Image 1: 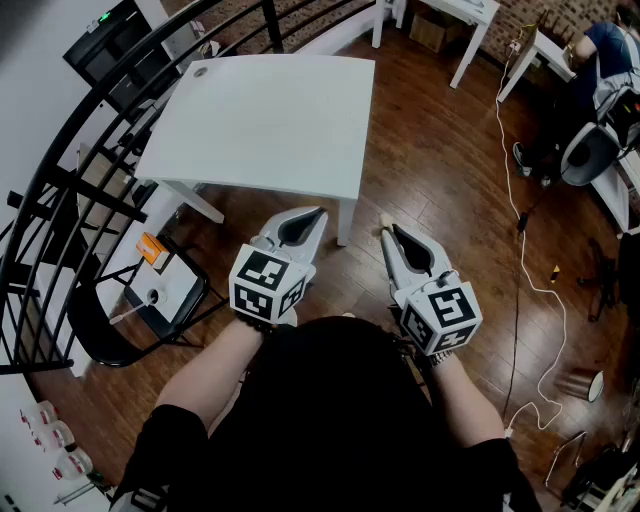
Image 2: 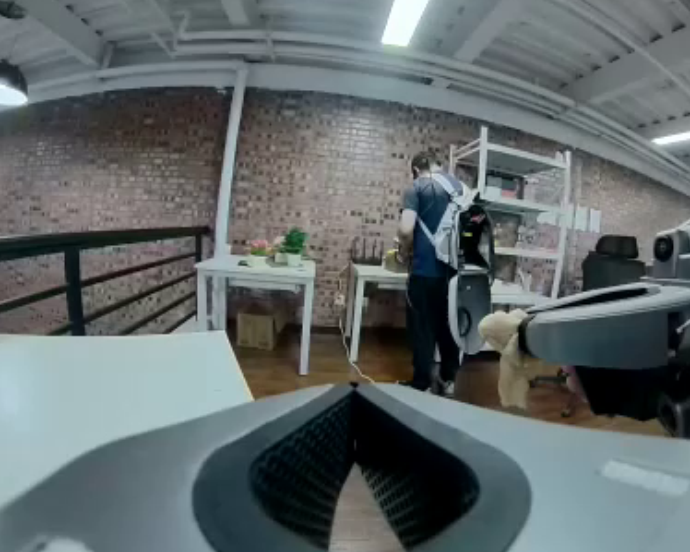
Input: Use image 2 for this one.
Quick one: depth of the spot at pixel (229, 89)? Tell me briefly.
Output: Depth: 2.35 metres.
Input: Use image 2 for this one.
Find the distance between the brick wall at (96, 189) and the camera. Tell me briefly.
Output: I'd estimate 2.36 metres.
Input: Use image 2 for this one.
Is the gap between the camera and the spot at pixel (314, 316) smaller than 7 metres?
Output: yep
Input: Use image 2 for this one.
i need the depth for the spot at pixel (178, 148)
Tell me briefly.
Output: 2.40 metres, roughly.
